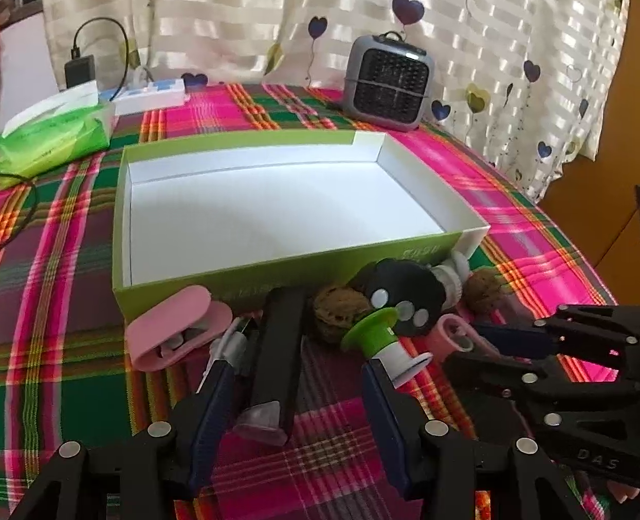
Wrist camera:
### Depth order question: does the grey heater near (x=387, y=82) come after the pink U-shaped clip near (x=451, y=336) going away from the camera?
Yes

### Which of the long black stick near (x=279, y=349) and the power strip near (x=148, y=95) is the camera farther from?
The power strip

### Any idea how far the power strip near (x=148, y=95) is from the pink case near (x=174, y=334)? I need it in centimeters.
37.6cm

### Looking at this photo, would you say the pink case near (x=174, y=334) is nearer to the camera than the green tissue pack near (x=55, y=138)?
Yes

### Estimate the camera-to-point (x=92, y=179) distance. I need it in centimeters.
22.0cm

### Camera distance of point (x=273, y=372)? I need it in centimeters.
11.4cm

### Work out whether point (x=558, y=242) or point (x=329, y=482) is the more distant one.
Point (x=558, y=242)

